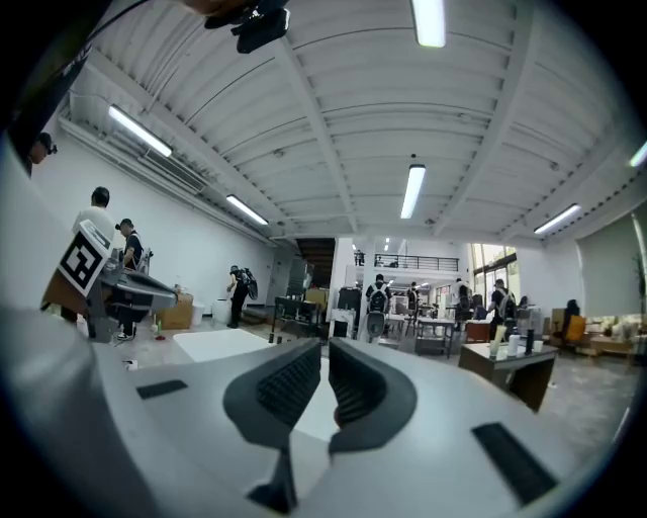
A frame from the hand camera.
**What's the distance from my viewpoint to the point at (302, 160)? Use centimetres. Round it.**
Estimated at 191 cm.

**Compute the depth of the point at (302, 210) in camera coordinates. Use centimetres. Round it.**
337 cm from the camera.

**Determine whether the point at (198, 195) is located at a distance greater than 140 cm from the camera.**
Yes

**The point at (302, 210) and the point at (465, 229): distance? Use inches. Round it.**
That's roughly 152 in.

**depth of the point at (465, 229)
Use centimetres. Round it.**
About 280 cm from the camera.

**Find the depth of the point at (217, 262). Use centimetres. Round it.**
About 348 cm from the camera.

